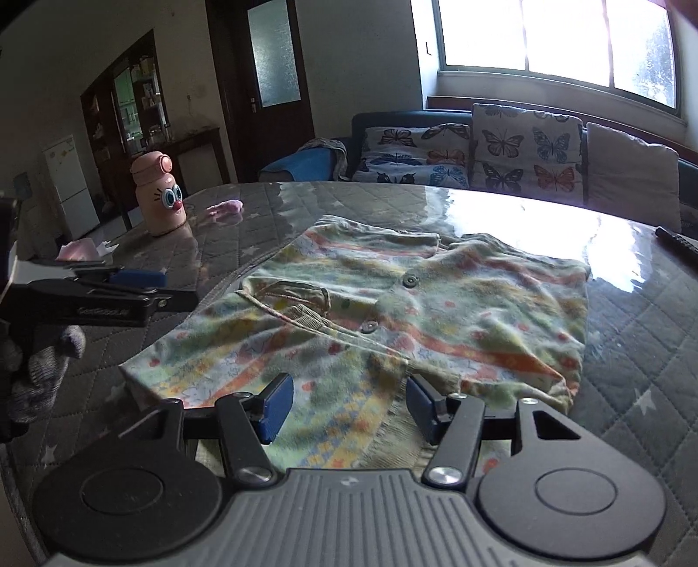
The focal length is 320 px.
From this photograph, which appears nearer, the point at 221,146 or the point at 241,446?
the point at 241,446

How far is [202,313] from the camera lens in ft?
0.90

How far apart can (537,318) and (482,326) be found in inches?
2.02

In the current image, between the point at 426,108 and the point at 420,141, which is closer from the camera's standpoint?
the point at 420,141

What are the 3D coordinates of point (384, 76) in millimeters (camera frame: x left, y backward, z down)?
(-213, -1615, -1369)

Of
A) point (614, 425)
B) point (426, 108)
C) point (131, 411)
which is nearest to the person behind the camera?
point (614, 425)

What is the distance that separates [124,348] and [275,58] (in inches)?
107.86

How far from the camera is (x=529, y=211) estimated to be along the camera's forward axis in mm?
416

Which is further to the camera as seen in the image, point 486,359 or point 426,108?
point 426,108

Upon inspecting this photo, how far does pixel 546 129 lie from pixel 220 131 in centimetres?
242.3

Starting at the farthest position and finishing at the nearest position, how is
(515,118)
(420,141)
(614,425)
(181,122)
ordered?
(181,122) → (420,141) → (515,118) → (614,425)

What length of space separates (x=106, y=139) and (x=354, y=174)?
4.06 meters

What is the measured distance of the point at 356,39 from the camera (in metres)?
1.52

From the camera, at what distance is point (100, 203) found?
355.4 cm

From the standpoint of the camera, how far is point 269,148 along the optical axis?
246.6cm

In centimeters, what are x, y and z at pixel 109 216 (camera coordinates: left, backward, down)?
(341.5, -358.5, -123.0)

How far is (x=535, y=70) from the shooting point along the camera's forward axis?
1.65 m

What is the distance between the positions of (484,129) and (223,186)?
1.35 metres

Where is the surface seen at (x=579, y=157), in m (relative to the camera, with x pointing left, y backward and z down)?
(-1.155, -1.199, -0.724)

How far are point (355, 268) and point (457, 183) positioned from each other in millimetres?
1312

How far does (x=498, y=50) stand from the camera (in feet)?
5.57

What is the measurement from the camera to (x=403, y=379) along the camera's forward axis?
0.643ft

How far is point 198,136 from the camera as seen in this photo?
7.424 feet
